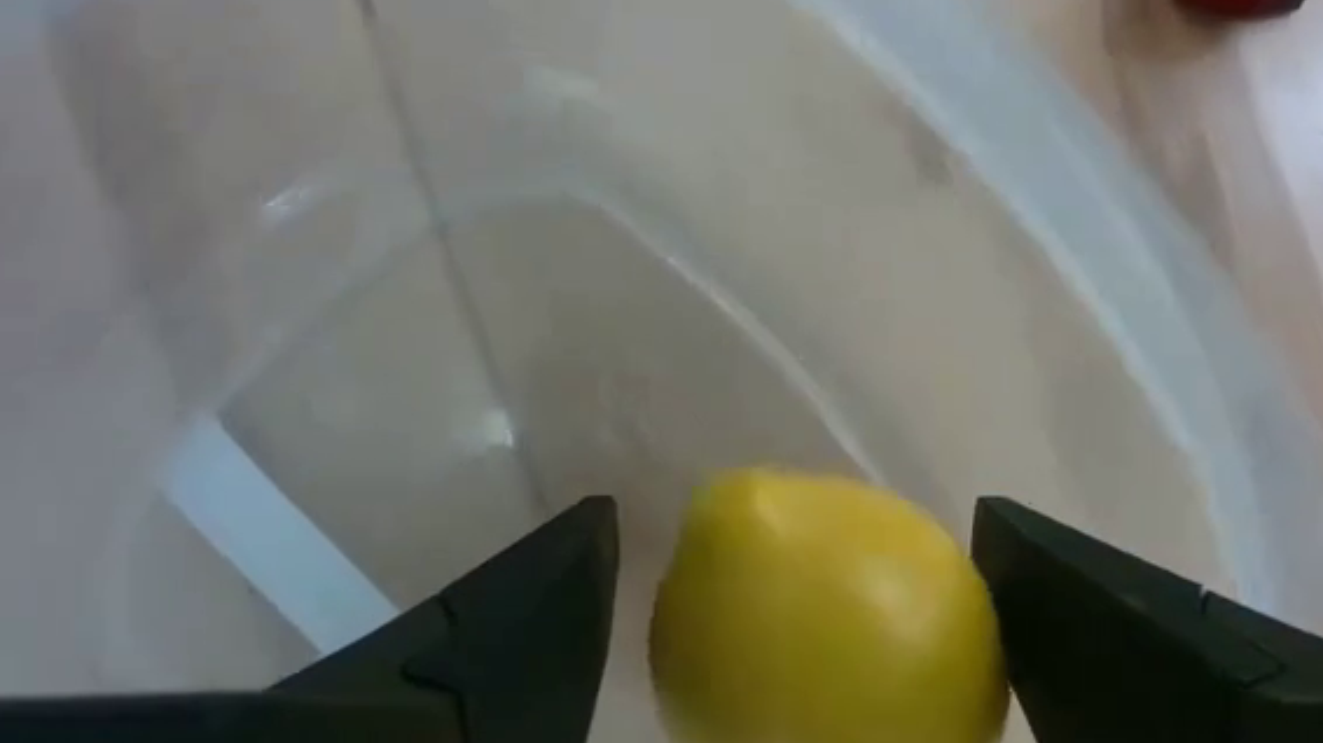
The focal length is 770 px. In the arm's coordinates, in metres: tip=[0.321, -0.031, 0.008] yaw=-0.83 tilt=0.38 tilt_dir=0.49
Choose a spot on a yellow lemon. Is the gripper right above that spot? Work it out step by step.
Yellow lemon: at (833, 636)
Going straight down, the gripper lands at: (818, 529)
Offset right in the image ≈ -0.004 m
Offset up in the image ≈ -0.007 m
Image right, in the arm's axes = (cos(yaw), sin(yaw)) = (cos(-0.83), sin(-0.83)) = (0.675, -0.738)
Image up, in the arm's axes = (-sin(yaw), cos(yaw)) = (0.738, 0.675)
Move = offset right × image right + offset up × image up = -0.004 × (0.675, -0.738) + (-0.007) × (0.738, 0.675) = (-0.008, -0.002) m
Goal = tip + move = (0.321, -0.031) + (-0.008, -0.002) = (0.313, -0.033) m
Length of the move = √((-0.008)² + (-0.002)²) = 0.008 m
Lined up (within 0.02 m)? 0.008 < 0.02, so yes
